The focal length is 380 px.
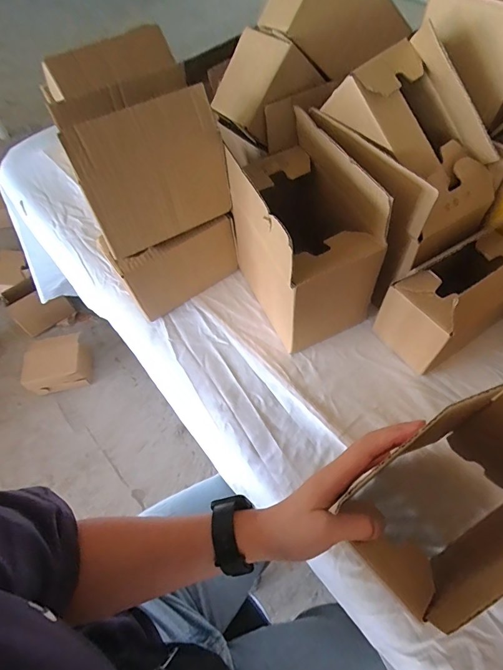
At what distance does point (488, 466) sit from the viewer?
1.405 feet

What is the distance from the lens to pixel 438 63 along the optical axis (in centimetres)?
42.1

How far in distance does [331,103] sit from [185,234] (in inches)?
9.74

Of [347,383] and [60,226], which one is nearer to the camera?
[347,383]

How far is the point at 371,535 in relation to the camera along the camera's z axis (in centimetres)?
29.3

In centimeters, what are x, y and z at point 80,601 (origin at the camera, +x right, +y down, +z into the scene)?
(-13.7, 21.2, 30.0)

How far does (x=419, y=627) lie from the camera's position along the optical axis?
382 mm

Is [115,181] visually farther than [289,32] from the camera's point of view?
No

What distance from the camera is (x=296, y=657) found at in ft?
1.535

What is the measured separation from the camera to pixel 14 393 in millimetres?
1246

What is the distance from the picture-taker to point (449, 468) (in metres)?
0.440

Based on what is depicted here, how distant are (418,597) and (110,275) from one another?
612 millimetres

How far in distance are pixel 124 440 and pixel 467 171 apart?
106.9 cm

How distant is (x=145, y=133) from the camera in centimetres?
42.6

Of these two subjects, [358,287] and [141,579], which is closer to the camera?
[141,579]

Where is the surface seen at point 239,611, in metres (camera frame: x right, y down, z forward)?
(-0.016, 0.392, 0.533)

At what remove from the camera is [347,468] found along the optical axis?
29.8 centimetres

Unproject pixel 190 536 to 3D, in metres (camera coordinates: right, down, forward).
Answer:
(-0.053, 0.177, 0.329)

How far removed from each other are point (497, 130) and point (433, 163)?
3.41 inches

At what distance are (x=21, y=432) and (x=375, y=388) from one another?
3.653 ft

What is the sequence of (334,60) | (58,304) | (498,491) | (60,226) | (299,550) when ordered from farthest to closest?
(58,304), (60,226), (334,60), (498,491), (299,550)

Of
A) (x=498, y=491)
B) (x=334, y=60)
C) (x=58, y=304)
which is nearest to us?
(x=498, y=491)

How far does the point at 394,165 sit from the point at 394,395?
0.291 metres
